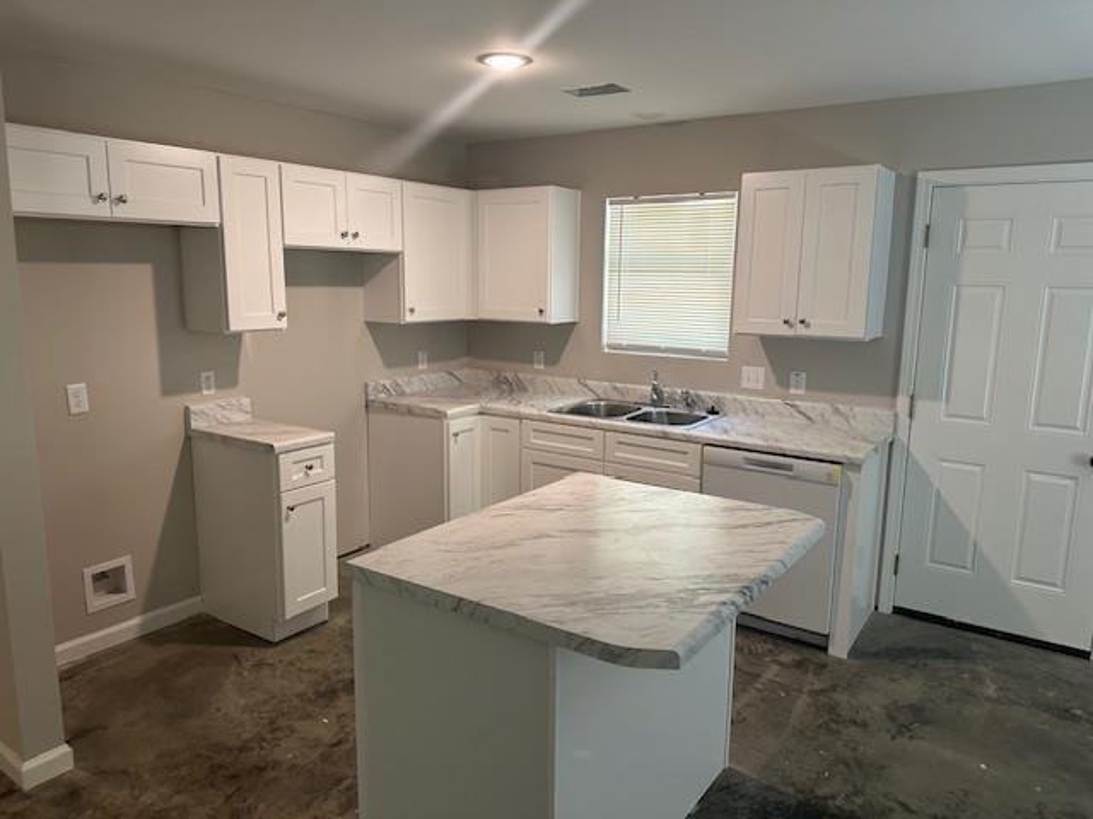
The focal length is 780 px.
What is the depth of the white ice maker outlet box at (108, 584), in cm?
349.8
